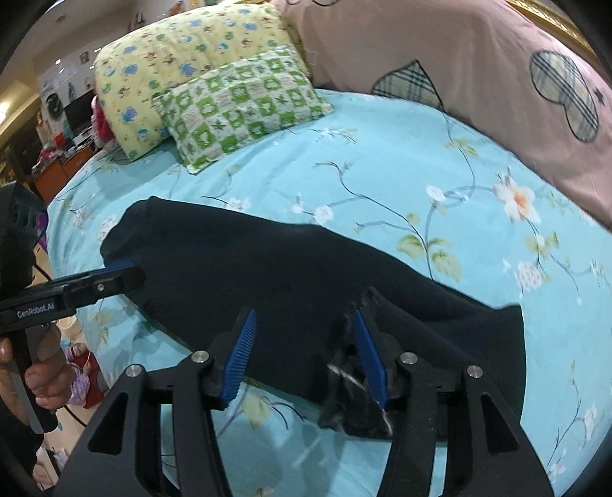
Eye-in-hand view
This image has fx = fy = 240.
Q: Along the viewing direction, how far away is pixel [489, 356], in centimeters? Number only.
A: 14.5
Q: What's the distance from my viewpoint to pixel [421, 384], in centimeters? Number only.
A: 6.1
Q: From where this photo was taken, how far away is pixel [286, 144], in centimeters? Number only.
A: 41.9
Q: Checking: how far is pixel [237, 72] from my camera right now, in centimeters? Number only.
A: 38.9
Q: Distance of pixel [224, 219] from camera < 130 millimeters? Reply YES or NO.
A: NO
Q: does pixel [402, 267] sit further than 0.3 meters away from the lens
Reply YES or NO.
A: NO
